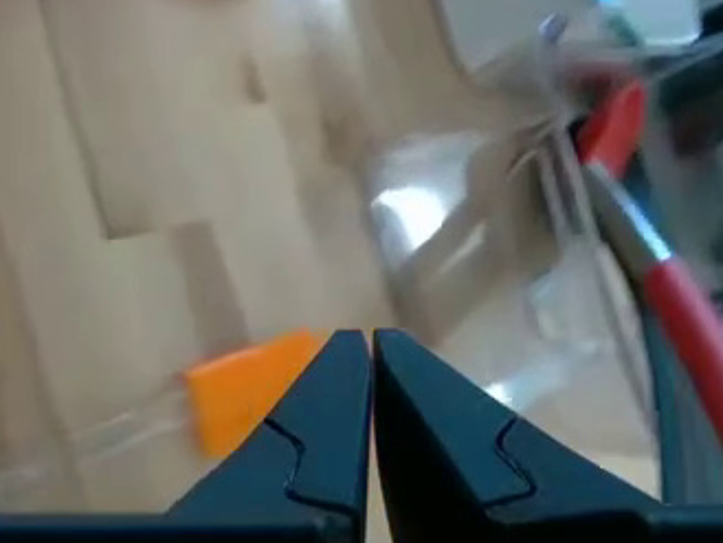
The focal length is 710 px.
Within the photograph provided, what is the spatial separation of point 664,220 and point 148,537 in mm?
504

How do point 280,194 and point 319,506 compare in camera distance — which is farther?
point 280,194

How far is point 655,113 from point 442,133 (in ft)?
0.577

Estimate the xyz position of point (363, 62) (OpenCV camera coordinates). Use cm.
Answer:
(0.1, -10.2, 34.6)

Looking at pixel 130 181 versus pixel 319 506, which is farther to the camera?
pixel 130 181

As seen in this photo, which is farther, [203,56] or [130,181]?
[203,56]

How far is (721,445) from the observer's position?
0.216 metres

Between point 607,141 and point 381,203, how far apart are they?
0.479ft

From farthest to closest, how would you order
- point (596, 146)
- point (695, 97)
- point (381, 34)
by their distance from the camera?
point (695, 97) → point (596, 146) → point (381, 34)

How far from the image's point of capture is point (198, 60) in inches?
10.97

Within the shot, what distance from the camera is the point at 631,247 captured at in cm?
30.9

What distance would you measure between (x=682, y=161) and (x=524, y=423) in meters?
0.451

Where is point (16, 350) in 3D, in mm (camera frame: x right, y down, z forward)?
(-104, 24, 210)

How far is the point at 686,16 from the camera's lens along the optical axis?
42.6cm

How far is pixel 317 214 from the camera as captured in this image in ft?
0.999

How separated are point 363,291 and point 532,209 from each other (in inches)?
5.84

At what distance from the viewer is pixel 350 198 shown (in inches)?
12.59

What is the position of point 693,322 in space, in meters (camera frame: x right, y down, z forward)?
(0.114, 0.017, 0.256)

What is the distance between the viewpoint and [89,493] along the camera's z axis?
0.216 meters

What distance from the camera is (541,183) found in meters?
0.430

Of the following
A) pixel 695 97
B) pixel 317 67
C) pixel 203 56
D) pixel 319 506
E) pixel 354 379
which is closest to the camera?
pixel 319 506

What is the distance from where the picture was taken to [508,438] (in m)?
0.073

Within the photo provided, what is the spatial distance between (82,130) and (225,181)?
0.058 metres
